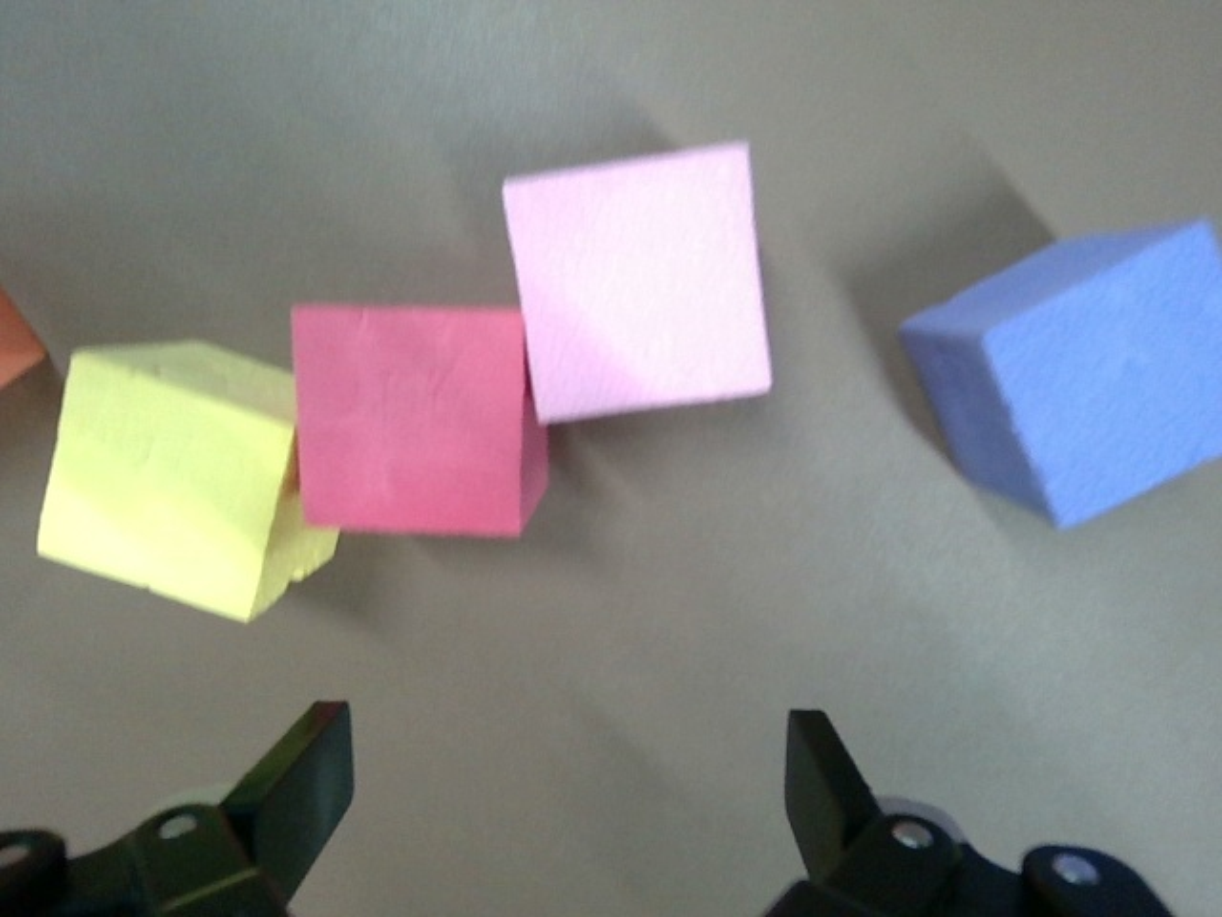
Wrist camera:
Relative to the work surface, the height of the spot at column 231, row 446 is 2.3 in.
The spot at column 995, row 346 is 2.3 in above the work surface.
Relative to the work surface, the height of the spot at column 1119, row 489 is 2.4 in.
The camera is 9.8 in above the work surface.
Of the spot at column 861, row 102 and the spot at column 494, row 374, the spot at column 861, row 102 is lower.
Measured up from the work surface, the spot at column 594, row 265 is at 2.4 in.
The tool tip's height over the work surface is 4.0 in.
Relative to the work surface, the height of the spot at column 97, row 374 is 2.3 in.
